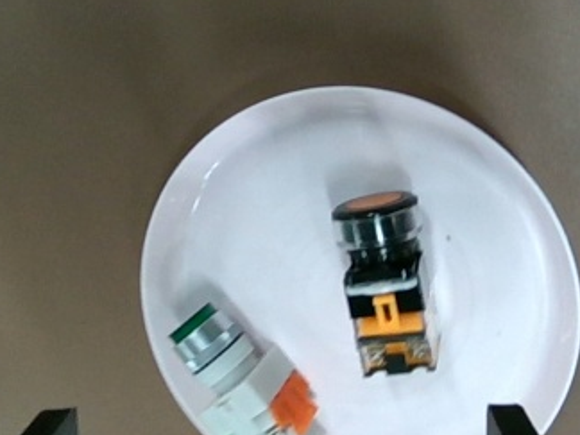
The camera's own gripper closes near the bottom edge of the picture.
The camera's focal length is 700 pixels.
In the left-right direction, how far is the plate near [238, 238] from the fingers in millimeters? left 27 mm
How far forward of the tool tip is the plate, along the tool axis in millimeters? about 146 mm
